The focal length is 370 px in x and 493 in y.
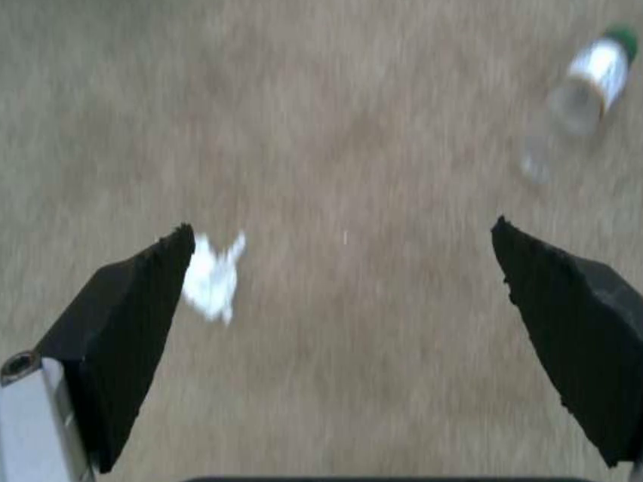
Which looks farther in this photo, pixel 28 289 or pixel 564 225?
pixel 564 225

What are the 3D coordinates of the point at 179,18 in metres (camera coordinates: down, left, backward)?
(-0.197, 0.168, -0.429)

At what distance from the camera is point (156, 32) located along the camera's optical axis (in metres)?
0.423

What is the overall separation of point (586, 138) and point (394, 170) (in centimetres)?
23.4

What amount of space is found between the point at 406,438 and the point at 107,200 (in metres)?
0.340

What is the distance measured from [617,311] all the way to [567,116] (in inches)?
16.26

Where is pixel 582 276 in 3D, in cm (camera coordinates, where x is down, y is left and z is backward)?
(0.6, -6.2, -8.8)

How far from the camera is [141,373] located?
0.289 feet

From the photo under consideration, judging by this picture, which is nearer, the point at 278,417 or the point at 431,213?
the point at 278,417

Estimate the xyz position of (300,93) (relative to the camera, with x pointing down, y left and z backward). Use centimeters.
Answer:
(-12.5, 2.4, -41.7)

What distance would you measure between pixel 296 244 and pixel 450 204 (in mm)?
170

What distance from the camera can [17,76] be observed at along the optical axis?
39.7cm

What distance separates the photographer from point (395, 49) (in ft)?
1.448

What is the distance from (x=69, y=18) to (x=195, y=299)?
11.78 inches

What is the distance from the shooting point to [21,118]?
385mm

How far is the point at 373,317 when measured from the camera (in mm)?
364

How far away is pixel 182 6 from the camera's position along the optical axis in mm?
433

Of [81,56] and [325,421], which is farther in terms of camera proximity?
[81,56]

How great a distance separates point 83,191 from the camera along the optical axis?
36.8 centimetres

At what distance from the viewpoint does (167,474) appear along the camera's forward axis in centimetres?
31.9

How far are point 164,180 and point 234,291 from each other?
11.6 centimetres
